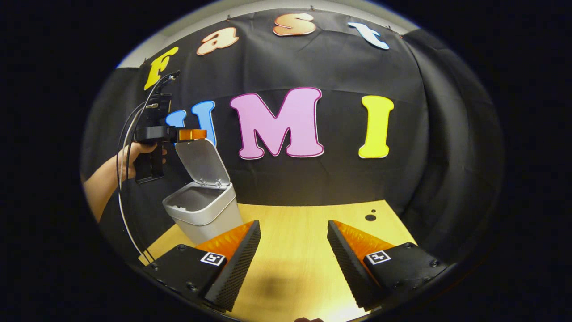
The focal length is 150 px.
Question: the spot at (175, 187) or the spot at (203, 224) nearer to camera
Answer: The spot at (203, 224), it seems.

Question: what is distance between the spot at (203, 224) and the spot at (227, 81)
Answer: It comes to 583 millimetres.

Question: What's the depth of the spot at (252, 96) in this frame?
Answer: 472 millimetres, roughly.

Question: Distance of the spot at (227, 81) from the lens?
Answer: Close to 457 millimetres.

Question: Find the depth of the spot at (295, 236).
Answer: I'd estimate 530 millimetres.

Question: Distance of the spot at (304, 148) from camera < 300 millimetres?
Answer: no

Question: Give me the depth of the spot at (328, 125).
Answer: I'd estimate 498 millimetres.

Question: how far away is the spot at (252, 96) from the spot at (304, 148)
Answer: It's about 303 millimetres.

